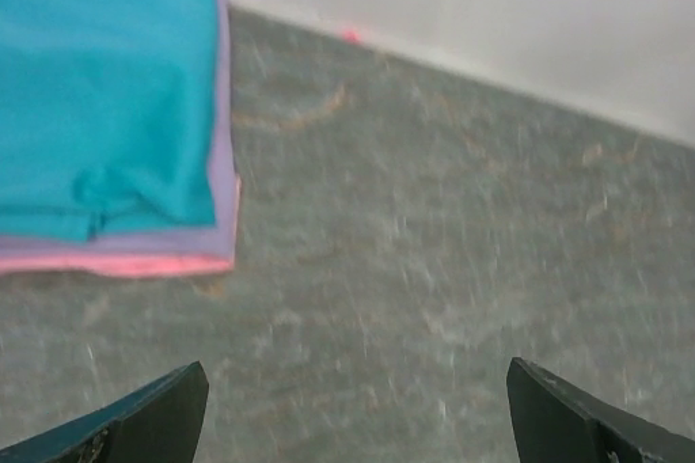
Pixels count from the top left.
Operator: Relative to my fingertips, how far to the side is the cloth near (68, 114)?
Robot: 18.0 centimeters left.
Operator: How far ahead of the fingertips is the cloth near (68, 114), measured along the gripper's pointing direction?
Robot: 22.2 centimeters.
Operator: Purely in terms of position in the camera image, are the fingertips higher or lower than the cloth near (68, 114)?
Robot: Lower.
